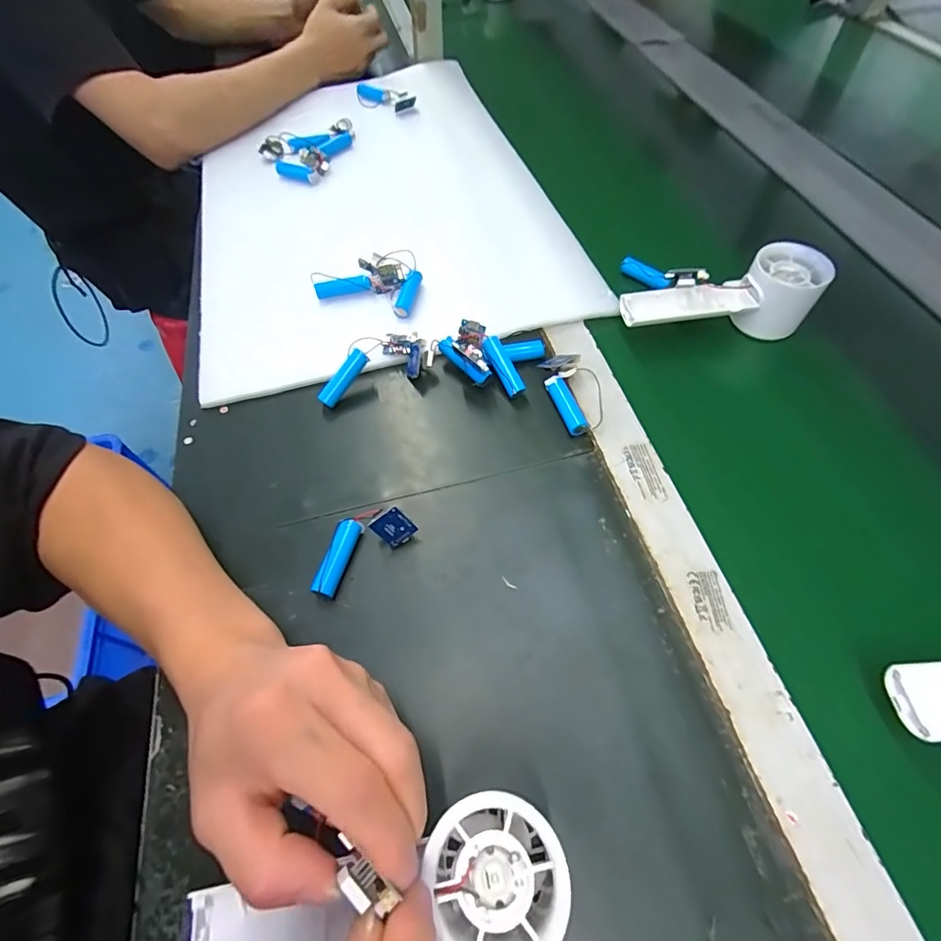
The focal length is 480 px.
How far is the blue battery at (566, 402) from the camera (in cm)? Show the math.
Endpoints: (551, 376), (582, 435)
Real span ~ 5.0 cm
Span in pixels = sqrt((582 - 551)**2 + (435 - 376)**2) = 67 px
Distance = focal length * real span / span in pixels = 480 * 5.0 / 67 = 35.8 cm
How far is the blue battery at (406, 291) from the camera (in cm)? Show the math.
Endpoints: (416, 270), (398, 317)
Real span ~ 4.5 cm
Span in pixels = sqrt((416 - 398)**2 + (317 - 270)**2) = 50 px
Distance = focal length * real span / span in pixels = 480 * 4.5 / 50 = 43.2 cm
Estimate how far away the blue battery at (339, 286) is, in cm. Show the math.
Endpoints: (315, 290), (371, 281)
Real span ~ 5.1 cm
Span in pixels = sqrt((371 - 315)**2 + (290 - 281)**2) = 57 px
Distance = focal length * real span / span in pixels = 480 * 5.1 / 57 = 42.9 cm
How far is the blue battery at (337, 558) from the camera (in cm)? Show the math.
Endpoints: (354, 519), (320, 595)
Real span ~ 5.3 cm
Span in pixels = sqrt((354 - 320)**2 + (595 - 519)**2) = 83 px
Distance = focal length * real span / span in pixels = 480 * 5.3 / 83 = 30.7 cm
